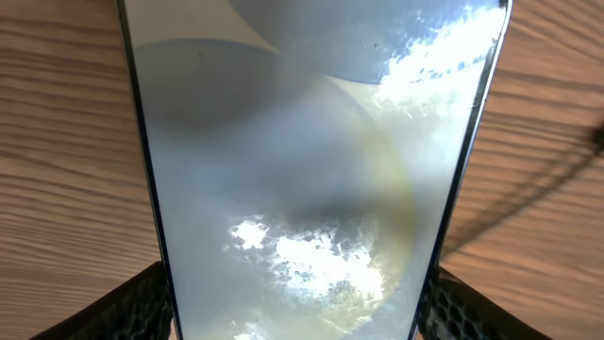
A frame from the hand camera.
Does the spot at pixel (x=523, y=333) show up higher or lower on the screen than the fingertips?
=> lower
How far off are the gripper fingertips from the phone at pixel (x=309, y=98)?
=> 57 mm
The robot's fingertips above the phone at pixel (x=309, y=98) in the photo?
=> no
